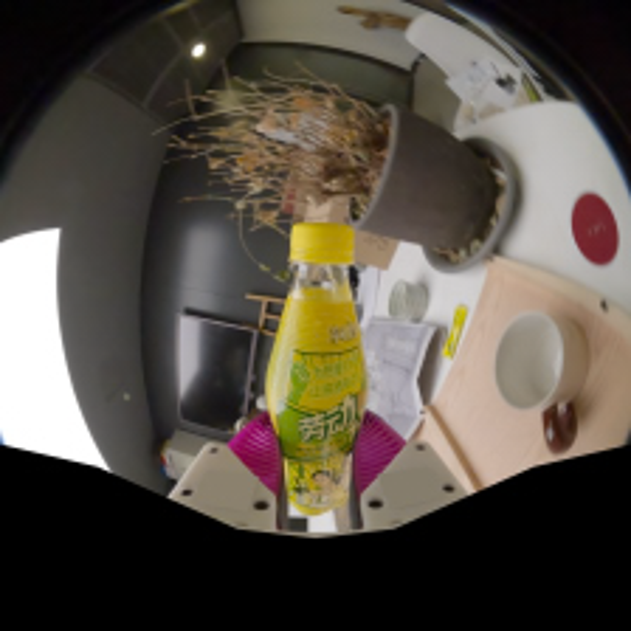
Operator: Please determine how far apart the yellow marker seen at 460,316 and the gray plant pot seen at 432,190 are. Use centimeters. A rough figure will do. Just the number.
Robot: 21
